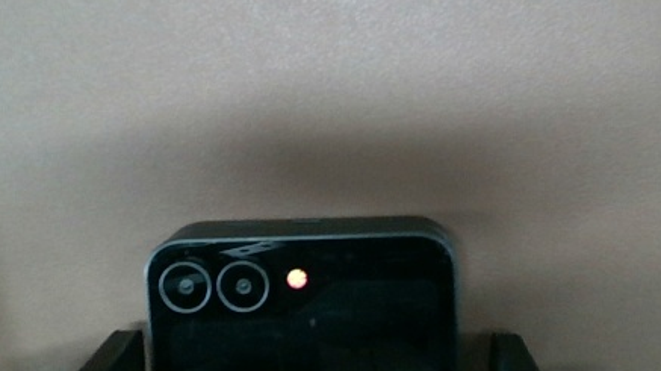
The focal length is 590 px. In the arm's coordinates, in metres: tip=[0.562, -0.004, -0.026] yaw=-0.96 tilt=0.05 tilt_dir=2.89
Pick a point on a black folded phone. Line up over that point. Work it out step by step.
Black folded phone: at (300, 353)
Spot straight below the gripper: (318, 346)
Error right in the image ≈ -0.001 m
Error up in the image ≈ 0.014 m
Image right, in the arm's axes = (cos(yaw), sin(yaw)) = (cos(-0.96), sin(-0.96)) = (0.574, -0.819)
Image up, in the arm's axes = (-sin(yaw), cos(yaw)) = (0.819, 0.574)
Move = error right × image right + error up × image up = -0.001 × (0.574, -0.819) + 0.014 × (0.819, 0.574) = (0.011, 0.009) m
Goal = tip + move = (0.562, -0.004) + (0.011, 0.009) = (0.573, 0.005) m
Distance to move = √(0.011² + 0.009²) = 0.014 m
Lined up to begin with (within 0.02 m)? 0.014 < 0.02, so yes
